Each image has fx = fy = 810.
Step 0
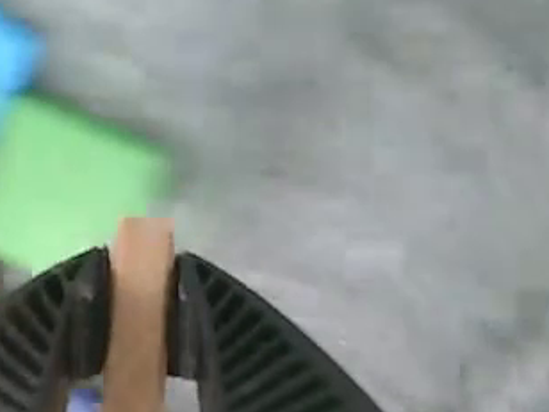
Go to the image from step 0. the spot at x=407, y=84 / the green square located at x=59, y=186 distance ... 79 millimetres
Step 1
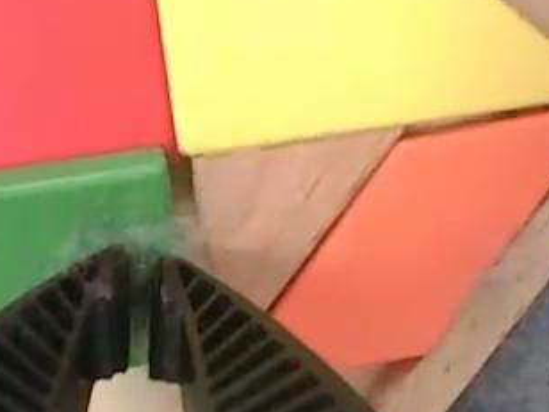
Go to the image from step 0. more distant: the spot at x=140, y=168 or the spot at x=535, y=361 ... The spot at x=535, y=361
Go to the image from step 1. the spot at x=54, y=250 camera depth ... 124 millimetres
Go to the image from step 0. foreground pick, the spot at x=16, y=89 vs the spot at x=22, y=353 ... The spot at x=22, y=353
